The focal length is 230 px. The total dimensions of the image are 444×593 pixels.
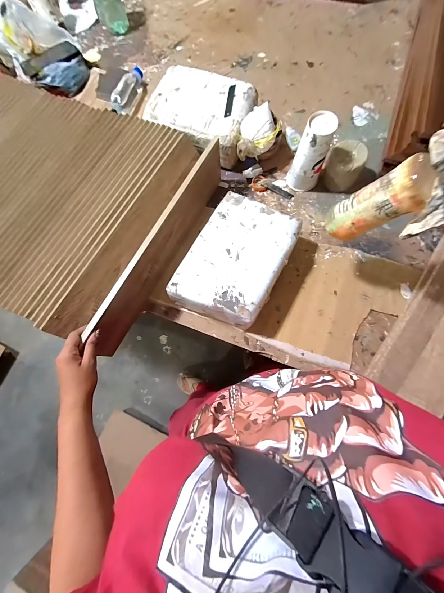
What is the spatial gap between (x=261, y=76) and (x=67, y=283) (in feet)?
2.835

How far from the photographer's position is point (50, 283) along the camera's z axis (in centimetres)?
48.8

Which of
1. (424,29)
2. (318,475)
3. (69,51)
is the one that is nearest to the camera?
(318,475)

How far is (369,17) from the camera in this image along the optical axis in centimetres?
75.5

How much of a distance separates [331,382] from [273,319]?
1.079 ft

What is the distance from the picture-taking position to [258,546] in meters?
0.148

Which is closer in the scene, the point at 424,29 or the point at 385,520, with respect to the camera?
the point at 385,520

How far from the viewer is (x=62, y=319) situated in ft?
1.577

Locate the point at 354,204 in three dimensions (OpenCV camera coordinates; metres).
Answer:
(0.218, -0.150, 0.378)

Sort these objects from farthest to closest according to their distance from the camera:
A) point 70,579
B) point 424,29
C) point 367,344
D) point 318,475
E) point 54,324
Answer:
point 424,29 → point 367,344 → point 54,324 → point 70,579 → point 318,475

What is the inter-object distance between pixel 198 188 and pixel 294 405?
1.706ft

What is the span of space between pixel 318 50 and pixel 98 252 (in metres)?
0.918

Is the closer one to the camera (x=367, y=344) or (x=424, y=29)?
(x=367, y=344)

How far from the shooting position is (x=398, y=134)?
0.596m

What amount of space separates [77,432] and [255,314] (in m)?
0.358

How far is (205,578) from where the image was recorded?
5.52 inches

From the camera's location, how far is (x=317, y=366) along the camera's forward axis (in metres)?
0.521

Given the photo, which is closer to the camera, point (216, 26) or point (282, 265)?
point (282, 265)

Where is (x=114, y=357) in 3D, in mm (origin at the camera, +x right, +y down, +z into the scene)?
(-710, 402, 1518)

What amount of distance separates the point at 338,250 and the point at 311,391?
48.0 centimetres

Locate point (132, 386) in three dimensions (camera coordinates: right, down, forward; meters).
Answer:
(-0.566, 0.569, 1.465)

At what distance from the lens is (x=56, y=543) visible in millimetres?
295

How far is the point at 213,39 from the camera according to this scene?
785 mm
